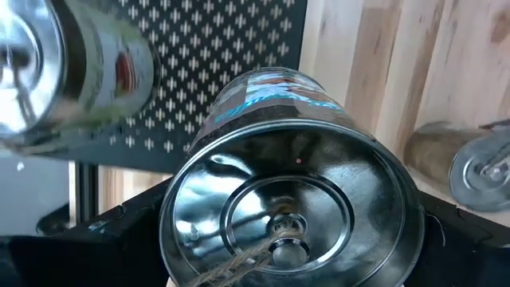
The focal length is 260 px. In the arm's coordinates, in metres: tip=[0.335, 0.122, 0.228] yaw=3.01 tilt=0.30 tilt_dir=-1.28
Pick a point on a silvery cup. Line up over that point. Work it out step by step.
Silvery cup: pixel (291, 179)
Going straight down, the gripper lands at: (280, 191)
Gap right in the picture ≈ 0.004 m
Gap up in the picture ≈ 0.013 m
Picture right, in the arm's axes = (cos(yaw), sin(yaw)) = (cos(3.01), sin(3.01)) = (-0.991, 0.131)
Picture up, in the arm's axes = (-sin(yaw), cos(yaw)) = (-0.131, -0.991)
Move = gap right × picture right + gap up × picture up = 0.004 × (-0.991, 0.131) + 0.013 × (-0.131, -0.991) = (-0.006, -0.012) m
Target = tip + move = (0.335, 0.122) + (-0.006, -0.012) = (0.329, 0.110) m
Length of the move = √((-0.006)² + (-0.012)²) = 0.013 m
Already lined up (within 0.02 m)? 0.013 < 0.02, so yes
